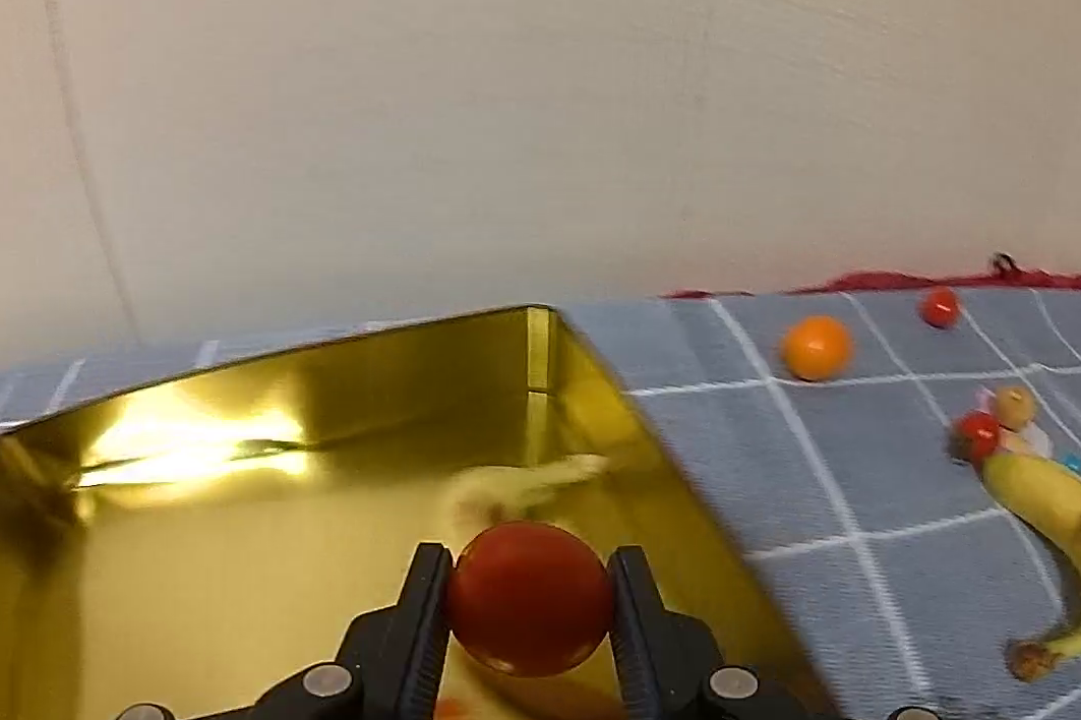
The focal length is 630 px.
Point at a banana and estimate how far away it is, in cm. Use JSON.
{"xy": [1036, 488], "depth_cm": 23.1}
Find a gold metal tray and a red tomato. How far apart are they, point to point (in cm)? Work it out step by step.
Gold metal tray: at (188, 580), depth: about 22.0 cm
Red tomato: at (528, 594), depth: about 10.3 cm
Offset across the image: about 14.4 cm
Depth offset = 22.0 - 10.3 = 11.7 cm
Distance = sqrt(offset across the image^2 + depth offset^2) = sqrt(14.4^2 + 11.7^2) = 18.6 cm
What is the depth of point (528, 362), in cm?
29.3
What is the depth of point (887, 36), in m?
0.31
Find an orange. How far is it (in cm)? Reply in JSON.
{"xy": [816, 346], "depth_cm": 30.7}
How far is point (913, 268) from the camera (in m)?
0.43
